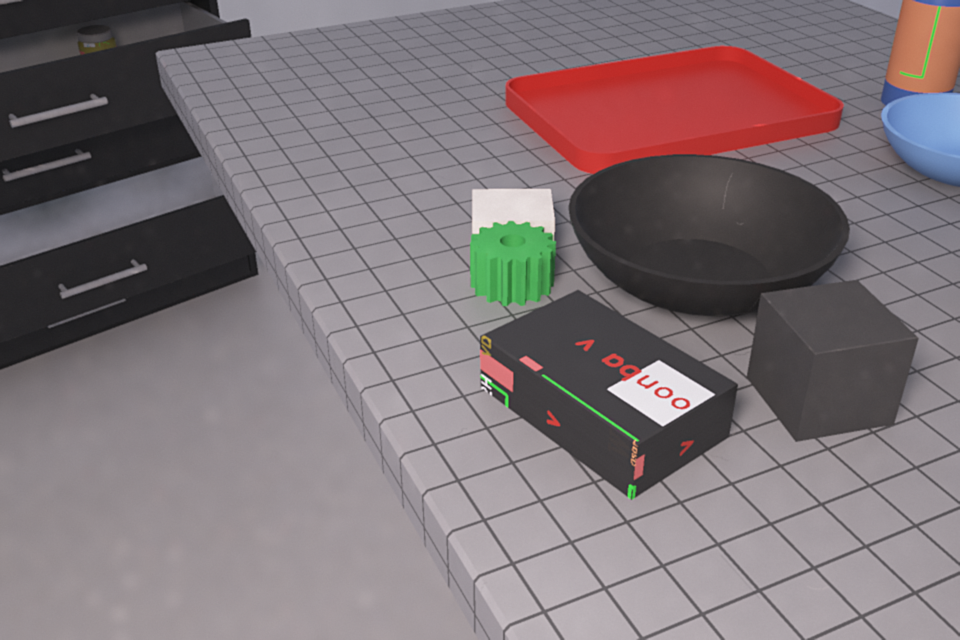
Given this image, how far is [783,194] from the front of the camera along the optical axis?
503 millimetres

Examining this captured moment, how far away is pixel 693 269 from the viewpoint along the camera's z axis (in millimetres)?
491

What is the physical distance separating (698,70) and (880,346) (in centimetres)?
39.2

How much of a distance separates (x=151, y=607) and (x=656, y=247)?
1.17m

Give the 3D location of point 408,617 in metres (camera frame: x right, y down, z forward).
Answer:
(-0.100, 0.416, 1.419)

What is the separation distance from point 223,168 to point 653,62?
1.017ft

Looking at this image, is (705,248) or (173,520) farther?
(173,520)

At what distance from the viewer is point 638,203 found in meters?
0.52

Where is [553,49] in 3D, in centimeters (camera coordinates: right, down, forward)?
(5.5, -20.4, 76.6)

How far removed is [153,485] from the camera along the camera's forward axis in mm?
1644

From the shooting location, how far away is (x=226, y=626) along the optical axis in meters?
1.41

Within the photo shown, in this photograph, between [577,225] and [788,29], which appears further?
[788,29]

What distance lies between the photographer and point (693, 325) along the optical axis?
459mm

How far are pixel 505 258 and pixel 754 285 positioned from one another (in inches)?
4.39

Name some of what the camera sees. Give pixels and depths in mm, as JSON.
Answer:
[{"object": "gear", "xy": [512, 263], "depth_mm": 464}, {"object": "box", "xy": [607, 390], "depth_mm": 375}]

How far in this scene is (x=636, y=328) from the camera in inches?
16.07

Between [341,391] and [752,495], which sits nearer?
[752,495]

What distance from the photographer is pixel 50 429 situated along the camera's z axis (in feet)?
5.78
